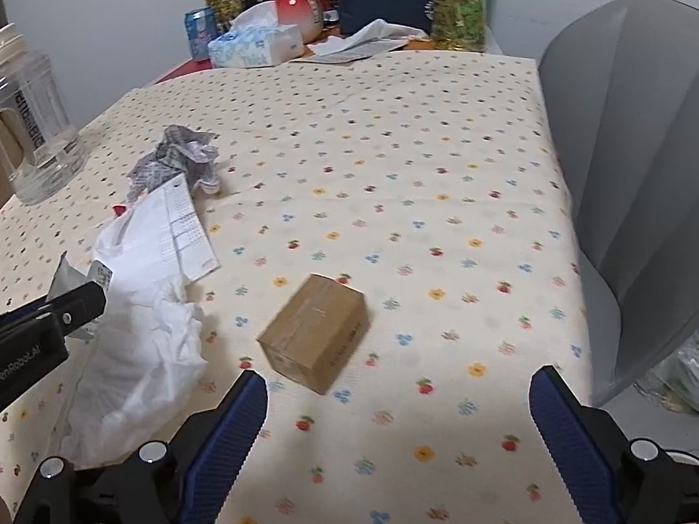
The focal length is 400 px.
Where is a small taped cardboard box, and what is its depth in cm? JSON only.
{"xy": [313, 335], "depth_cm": 16.5}
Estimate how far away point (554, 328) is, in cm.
19.2
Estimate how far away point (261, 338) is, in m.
0.165
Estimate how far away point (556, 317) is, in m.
0.197
